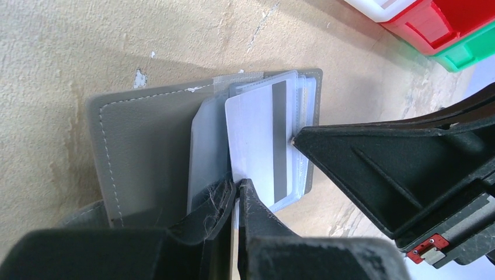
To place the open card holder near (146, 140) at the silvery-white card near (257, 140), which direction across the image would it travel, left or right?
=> right
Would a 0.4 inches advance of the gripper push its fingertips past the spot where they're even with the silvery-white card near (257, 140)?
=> no
